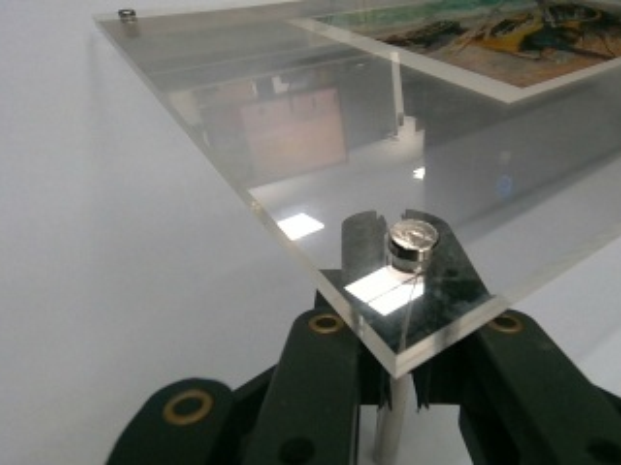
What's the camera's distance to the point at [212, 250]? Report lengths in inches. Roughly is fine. 6 in.
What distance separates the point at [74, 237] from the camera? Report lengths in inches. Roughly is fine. 6 in.
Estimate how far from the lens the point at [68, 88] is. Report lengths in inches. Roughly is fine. 8 in from the camera.
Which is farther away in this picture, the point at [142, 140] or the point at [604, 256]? The point at [142, 140], it's more distant.
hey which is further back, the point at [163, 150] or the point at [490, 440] The point at [163, 150] is more distant.
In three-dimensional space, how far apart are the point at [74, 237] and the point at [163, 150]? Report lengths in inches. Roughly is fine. Just about 2 in.
